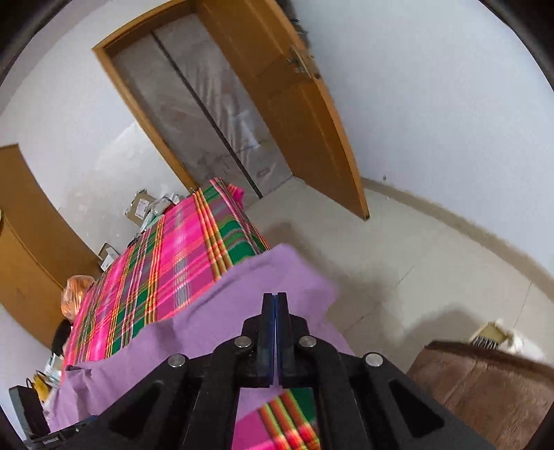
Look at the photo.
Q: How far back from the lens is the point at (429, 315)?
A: It's about 62.7 centimeters away.
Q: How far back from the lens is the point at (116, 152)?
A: It's about 105.9 centimeters away.
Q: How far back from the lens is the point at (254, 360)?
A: It's about 7.2 centimeters away.
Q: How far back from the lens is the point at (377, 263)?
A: It's about 92.5 centimeters away.
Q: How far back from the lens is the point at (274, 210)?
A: It's about 168.3 centimeters away.
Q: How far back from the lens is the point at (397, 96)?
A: It's about 62.8 centimeters away.
